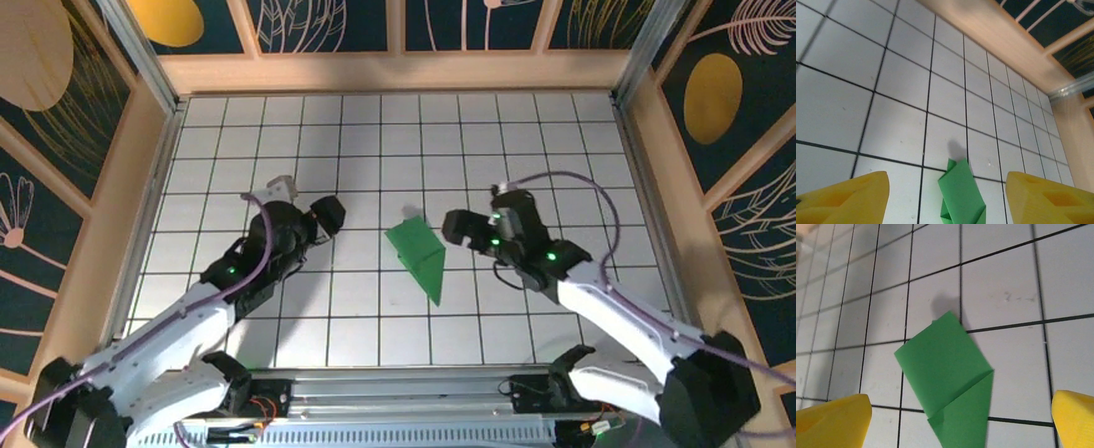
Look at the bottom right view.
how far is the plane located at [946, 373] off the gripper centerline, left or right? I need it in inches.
0.6 in to the left.
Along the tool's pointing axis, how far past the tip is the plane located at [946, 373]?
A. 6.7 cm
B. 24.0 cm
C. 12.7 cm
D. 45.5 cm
C
